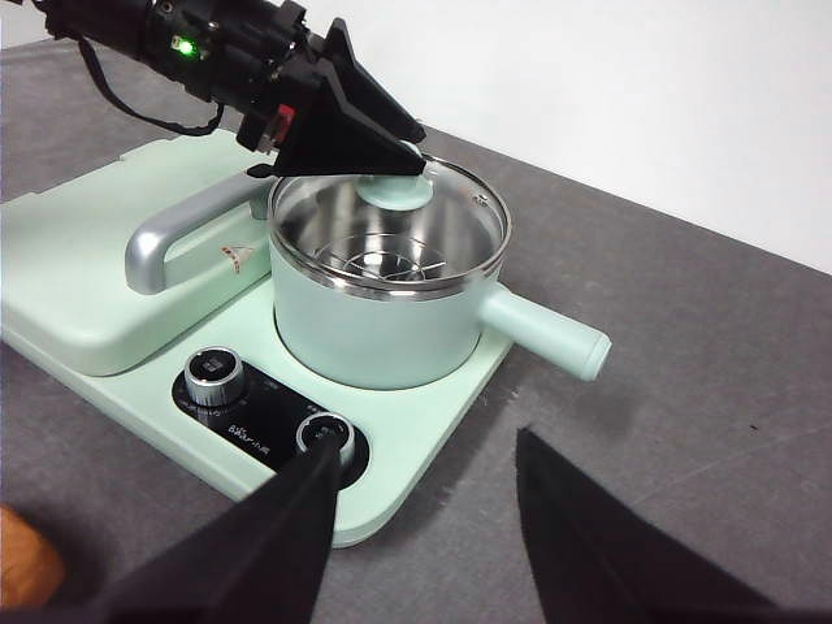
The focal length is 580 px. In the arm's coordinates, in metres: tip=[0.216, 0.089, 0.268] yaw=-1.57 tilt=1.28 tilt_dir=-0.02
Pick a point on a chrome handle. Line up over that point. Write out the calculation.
Chrome handle: at (154, 237)
Going straight down, the gripper lands: below the picture
Offset right in the picture: about -0.162 m
Offset up in the picture: about 0.235 m
Picture right, in the arm's axes = (cos(yaw), sin(yaw)) = (cos(-1.57), sin(-1.57)) = (0.001, -1.000)
Picture up, in the arm's axes = (-sin(yaw), cos(yaw)) = (1.000, 0.001)
Move = offset right * picture right + offset up * picture up = -0.162 * (0.001, -1.000) + 0.235 * (1.000, 0.001) = (0.235, 0.162) m
New position = tip + move = (0.216, 0.089) + (0.235, 0.162) = (0.451, 0.251) m
Length of the move = sqrt(0.235^2 + 0.162^2) = 0.285 m
Lined up before the move (within 0.02 m)? 0.285 >= 0.02, so no
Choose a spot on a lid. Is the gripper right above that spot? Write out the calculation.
Lid: at (351, 230)
Going straight down, the gripper lands: below the picture
Offset right in the picture: about -0.046 m
Offset up in the picture: about 0.294 m
Picture right, in the arm's axes = (cos(yaw), sin(yaw)) = (cos(-1.57), sin(-1.57)) = (0.001, -1.000)
Picture up, in the arm's axes = (-sin(yaw), cos(yaw)) = (1.000, 0.001)
Move = offset right * picture right + offset up * picture up = -0.046 * (0.001, -1.000) + 0.294 * (1.000, 0.001) = (0.294, 0.046) m
New position = tip + move = (0.216, 0.089) + (0.294, 0.046) = (0.510, 0.135) m
Length of the move = sqrt(0.294^2 + 0.046^2) = 0.298 m
Lined up (within 0.02 m)? 0.298 >= 0.02, so no
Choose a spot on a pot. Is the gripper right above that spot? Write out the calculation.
Pot: at (385, 263)
Going straight down, the gripper lands: below the picture
Offset right in the picture: about -0.019 m
Offset up in the picture: about 0.278 m
Picture right, in the arm's axes = (cos(yaw), sin(yaw)) = (cos(-1.57), sin(-1.57)) = (0.001, -1.000)
Picture up, in the arm's axes = (-sin(yaw), cos(yaw)) = (1.000, 0.001)
Move = offset right * picture right + offset up * picture up = -0.019 * (0.001, -1.000) + 0.278 * (1.000, 0.001) = (0.278, 0.019) m
New position = tip + move = (0.216, 0.089) + (0.278, 0.019) = (0.494, 0.108) m
Length of the move = sqrt(0.278^2 + 0.019^2) = 0.279 m
Lined up (within 0.02 m)? 0.279 >= 0.02, so no
